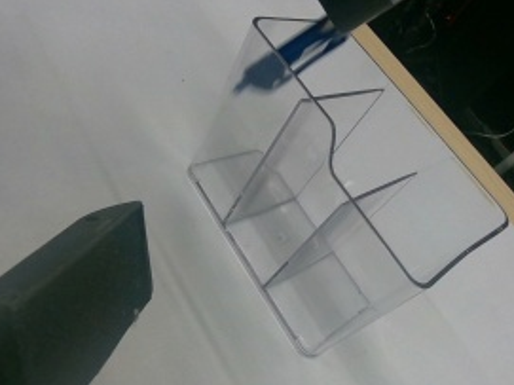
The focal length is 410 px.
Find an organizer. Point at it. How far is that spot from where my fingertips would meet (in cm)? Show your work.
Where the fingertips would meet: at (342, 213), depth ≈ 11.2 cm
Organizer: at (351, 207), depth ≈ 15.5 cm
Forward = object depth - fingertip depth = 15.5 - 11.2 = 4.3 cm
Right of the fingertips ≈ 0.7 cm
Down from the fingertips ≈ 0.0 cm
Distance = √(forward² + right² + down²) = √(4.3² + 0.7² + 0.0²) = 4.4 cm
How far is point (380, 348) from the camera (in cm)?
22.8
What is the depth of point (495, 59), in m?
1.55
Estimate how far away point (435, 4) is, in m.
1.65
